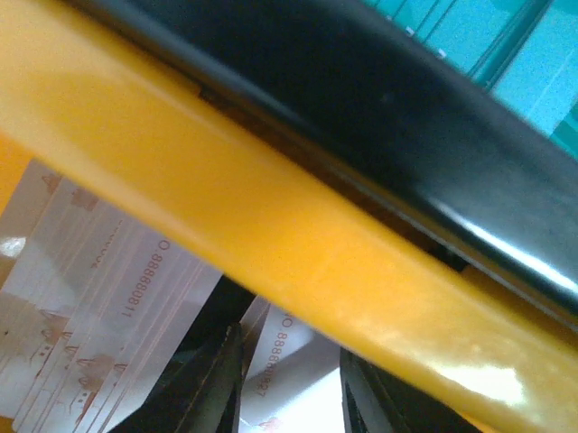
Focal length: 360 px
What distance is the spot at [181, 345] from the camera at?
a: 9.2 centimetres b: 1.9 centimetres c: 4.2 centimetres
a
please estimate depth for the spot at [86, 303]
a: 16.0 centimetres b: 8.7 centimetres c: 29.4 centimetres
b
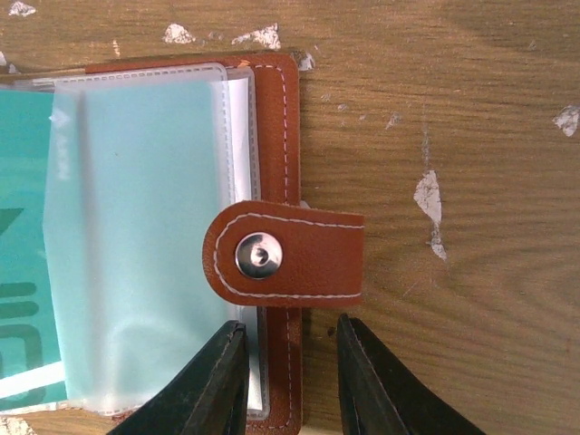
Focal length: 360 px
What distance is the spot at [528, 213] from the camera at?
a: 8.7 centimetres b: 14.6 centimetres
a
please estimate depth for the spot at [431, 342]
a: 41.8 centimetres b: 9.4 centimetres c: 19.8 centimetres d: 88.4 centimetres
b
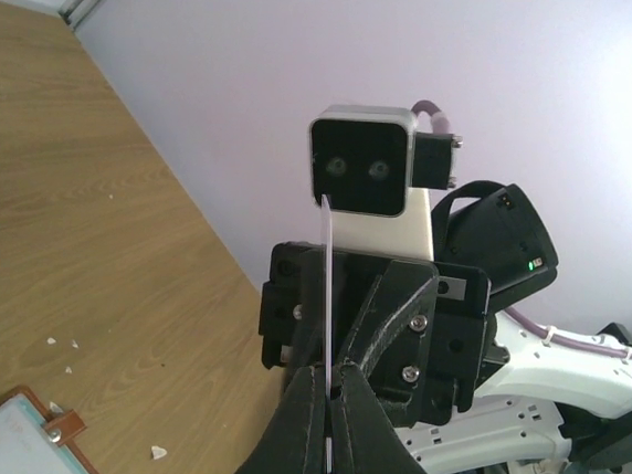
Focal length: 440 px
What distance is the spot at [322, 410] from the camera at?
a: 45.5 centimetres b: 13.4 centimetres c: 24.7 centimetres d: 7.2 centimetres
d
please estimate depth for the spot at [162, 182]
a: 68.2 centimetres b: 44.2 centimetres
a
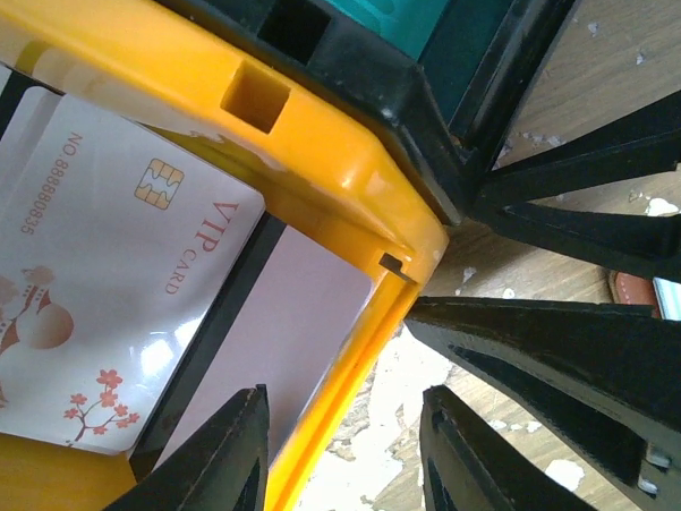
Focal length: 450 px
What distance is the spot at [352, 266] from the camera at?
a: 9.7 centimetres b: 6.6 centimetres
a
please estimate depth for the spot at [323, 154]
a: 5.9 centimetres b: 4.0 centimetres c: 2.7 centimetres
a
